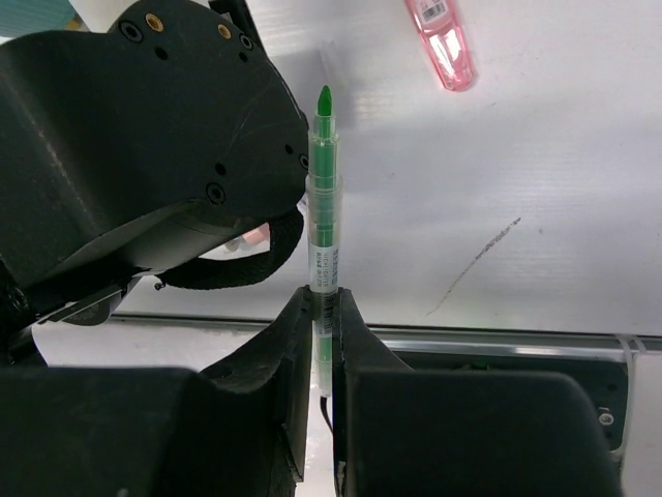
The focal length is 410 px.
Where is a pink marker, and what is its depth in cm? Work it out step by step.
Position in the image: (435, 18)
Opposite edges: (427, 48), (462, 32)
Size in the image = √((462 − 427)² + (48 − 32)²) = 38 px
Physical size ≈ 2.3 cm
Depth = focal length × physical size ÷ size in the image = 410 × 2.3 ÷ 38 = 24.8 cm
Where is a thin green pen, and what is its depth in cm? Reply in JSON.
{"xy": [323, 181], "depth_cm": 10.9}
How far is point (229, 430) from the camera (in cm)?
4.4
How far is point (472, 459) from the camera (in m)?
0.029
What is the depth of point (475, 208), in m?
0.288
